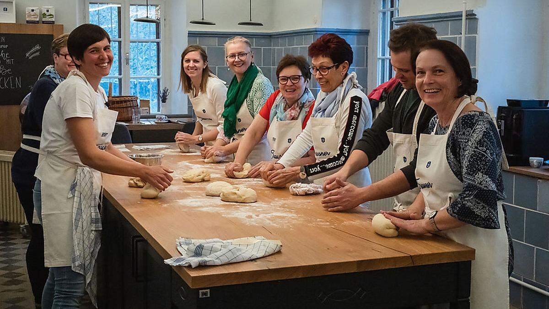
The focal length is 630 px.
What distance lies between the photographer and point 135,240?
97.4 inches

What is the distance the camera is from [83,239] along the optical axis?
2.83m

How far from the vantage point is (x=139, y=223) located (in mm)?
2414

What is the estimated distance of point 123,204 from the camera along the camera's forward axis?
2771mm

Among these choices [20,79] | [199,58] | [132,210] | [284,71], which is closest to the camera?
[132,210]

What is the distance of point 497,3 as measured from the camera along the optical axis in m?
4.38

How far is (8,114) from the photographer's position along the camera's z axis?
7.11m

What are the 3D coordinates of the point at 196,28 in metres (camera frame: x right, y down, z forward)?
(-0.93, -1.50, 7.53)

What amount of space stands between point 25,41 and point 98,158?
5111 millimetres

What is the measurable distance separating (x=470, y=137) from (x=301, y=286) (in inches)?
27.7

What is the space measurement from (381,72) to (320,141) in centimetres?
354

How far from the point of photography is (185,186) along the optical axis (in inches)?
126

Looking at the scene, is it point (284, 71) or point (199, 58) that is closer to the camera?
point (284, 71)

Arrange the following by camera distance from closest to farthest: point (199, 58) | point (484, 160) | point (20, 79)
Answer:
point (484, 160) < point (199, 58) < point (20, 79)

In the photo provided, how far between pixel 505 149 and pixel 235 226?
2.31 m

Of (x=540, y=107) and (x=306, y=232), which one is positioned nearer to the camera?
(x=306, y=232)

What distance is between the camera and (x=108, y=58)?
2.88 m

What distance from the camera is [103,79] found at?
8266 millimetres

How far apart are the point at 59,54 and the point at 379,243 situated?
92.4 inches

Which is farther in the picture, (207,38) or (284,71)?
(207,38)

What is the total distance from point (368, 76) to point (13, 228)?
395 centimetres

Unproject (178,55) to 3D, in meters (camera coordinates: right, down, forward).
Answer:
(-1.25, -1.28, 8.22)

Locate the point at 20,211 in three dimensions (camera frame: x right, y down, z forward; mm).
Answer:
(-2417, 545, 6031)
